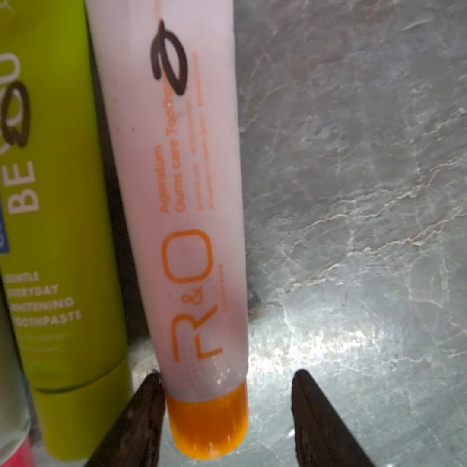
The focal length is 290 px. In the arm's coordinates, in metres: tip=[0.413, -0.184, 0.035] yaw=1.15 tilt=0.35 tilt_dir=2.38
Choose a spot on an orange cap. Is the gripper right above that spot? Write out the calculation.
Orange cap: at (206, 420)
Where the gripper would land: (228, 385)
Gap right in the picture ≈ -0.007 m
Gap up in the picture ≈ -0.006 m
Picture right, in the arm's axes = (cos(yaw), sin(yaw)) = (cos(1.15), sin(1.15)) = (0.408, 0.913)
Picture up, in the arm's axes = (-sin(yaw), cos(yaw)) = (-0.913, 0.408)
Move = gap right × picture right + gap up × picture up = -0.007 × (0.408, 0.913) + (-0.006) × (-0.913, 0.408) = (0.003, -0.009) m
New position = tip + move = (0.413, -0.184) + (0.003, -0.009) = (0.416, -0.193) m
Length of the move = √(0.003² + (-0.009)²) = 0.009 m
Lined up (within 0.02 m)? 0.009 < 0.02, so yes
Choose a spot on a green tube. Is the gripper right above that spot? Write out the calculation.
Green tube: at (49, 233)
Where the gripper would land: (228, 385)
Gap right in the picture ≈ -0.050 m
Gap up in the picture ≈ 0.049 m
Picture right, in the arm's axes = (cos(yaw), sin(yaw)) = (cos(1.15), sin(1.15)) = (0.408, 0.913)
Picture up, in the arm's axes = (-sin(yaw), cos(yaw)) = (-0.913, 0.408)
Move = gap right × picture right + gap up × picture up = -0.050 × (0.408, 0.913) + 0.049 × (-0.913, 0.408) = (-0.065, -0.026) m
New position = tip + move = (0.413, -0.184) + (-0.065, -0.026) = (0.348, -0.210) m
Length of the move = √((-0.065)² + (-0.026)²) = 0.070 m
Lined up (within 0.02 m)? 0.070 ≥ 0.02, so no
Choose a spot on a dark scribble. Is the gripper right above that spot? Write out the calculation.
Dark scribble: at (172, 61)
Where the gripper would land: (228, 385)
Gap right in the picture ≈ -0.015 m
Gap up in the picture ≈ 0.092 m
Picture right, in the arm's axes = (cos(yaw), sin(yaw)) = (cos(1.15), sin(1.15)) = (0.408, 0.913)
Picture up, in the arm's axes = (-sin(yaw), cos(yaw)) = (-0.913, 0.408)
Move = gap right × picture right + gap up × picture up = -0.015 × (0.408, 0.913) + 0.092 × (-0.913, 0.408) = (-0.090, 0.024) m
New position = tip + move = (0.413, -0.184) + (-0.090, 0.024) = (0.323, -0.160) m
Length of the move = √((-0.090)² + 0.024²) = 0.093 m
Lined up (within 0.02 m)? 0.093 ≥ 0.02, so no
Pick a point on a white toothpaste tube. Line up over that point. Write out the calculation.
White toothpaste tube: at (175, 166)
Where the gripper would land: (228, 385)
Gap right in the picture ≈ -0.015 m
Gap up in the picture ≈ 0.066 m
Picture right, in the arm's axes = (cos(yaw), sin(yaw)) = (cos(1.15), sin(1.15)) = (0.408, 0.913)
Picture up, in the arm's axes = (-sin(yaw), cos(yaw)) = (-0.913, 0.408)
Move = gap right × picture right + gap up × picture up = -0.015 × (0.408, 0.913) + 0.066 × (-0.913, 0.408) = (-0.066, 0.013) m
New position = tip + move = (0.413, -0.184) + (-0.066, 0.013) = (0.347, -0.171) m
Length of the move = √((-0.066)² + 0.013²) = 0.067 m
Lined up already (within 0.02 m)? 0.067 ≥ 0.02, so no
